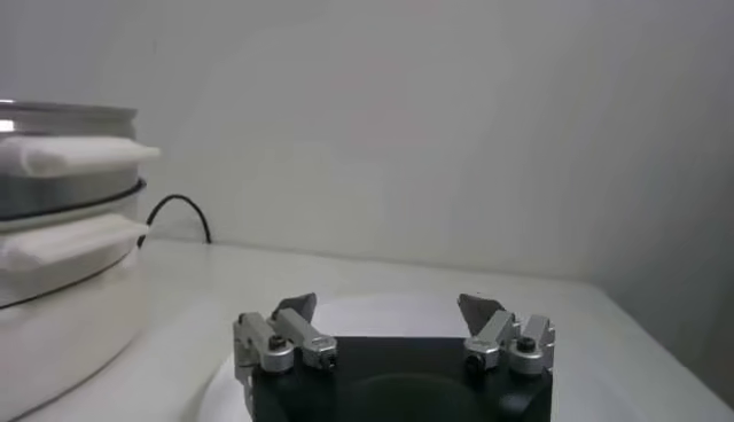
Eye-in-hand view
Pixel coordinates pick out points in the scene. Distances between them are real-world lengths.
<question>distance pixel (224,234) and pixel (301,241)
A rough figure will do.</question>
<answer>approximately 14cm</answer>
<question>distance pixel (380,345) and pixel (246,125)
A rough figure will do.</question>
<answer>approximately 52cm</answer>
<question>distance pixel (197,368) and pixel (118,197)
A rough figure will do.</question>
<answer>approximately 16cm</answer>
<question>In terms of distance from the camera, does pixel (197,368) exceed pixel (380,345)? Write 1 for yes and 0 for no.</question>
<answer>1</answer>
